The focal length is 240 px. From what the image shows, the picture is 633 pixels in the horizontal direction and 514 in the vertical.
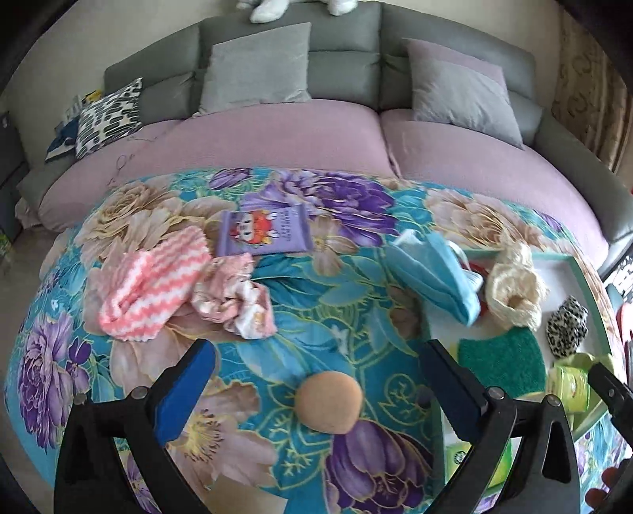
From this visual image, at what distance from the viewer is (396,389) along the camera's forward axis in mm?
167

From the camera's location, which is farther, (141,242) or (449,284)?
(141,242)

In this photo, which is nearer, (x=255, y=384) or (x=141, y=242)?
(x=255, y=384)

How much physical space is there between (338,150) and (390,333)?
364mm

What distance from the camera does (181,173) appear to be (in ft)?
1.32

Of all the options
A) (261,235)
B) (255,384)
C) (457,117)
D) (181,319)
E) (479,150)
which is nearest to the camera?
(255,384)

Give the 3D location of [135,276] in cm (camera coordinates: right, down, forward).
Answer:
(-18.7, 1.7, 20.1)

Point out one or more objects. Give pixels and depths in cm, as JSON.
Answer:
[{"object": "pink-and-white striped cloth", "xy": [146, 284], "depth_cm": 20.3}, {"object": "floral cloth", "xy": [308, 292], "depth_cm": 22.8}, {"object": "pink scrunchie", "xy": [234, 296], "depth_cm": 19.6}, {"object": "round tan powder puff", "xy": [329, 402], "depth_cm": 15.2}, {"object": "mauve seat cover", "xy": [276, 135], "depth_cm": 48.0}, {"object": "purple packet", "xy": [265, 233], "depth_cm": 25.6}]

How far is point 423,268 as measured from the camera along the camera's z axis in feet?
0.56

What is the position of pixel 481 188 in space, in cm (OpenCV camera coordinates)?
(31.7, -13.8, 37.8)

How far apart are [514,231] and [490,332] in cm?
20.0

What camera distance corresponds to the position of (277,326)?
204 mm

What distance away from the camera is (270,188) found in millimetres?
340

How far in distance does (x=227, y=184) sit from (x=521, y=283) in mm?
408

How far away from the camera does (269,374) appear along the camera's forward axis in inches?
7.01

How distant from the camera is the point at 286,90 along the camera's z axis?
0.64 m

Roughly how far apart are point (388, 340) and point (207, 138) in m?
0.59

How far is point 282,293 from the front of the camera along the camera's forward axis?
22.8 cm
